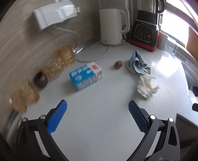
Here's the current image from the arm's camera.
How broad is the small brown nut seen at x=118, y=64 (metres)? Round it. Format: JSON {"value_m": 0.03}
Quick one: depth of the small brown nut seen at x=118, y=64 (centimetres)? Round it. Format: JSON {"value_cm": 30}
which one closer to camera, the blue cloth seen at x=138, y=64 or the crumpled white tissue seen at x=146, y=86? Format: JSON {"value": "crumpled white tissue"}
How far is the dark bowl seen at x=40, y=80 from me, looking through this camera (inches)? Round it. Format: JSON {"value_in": 10}
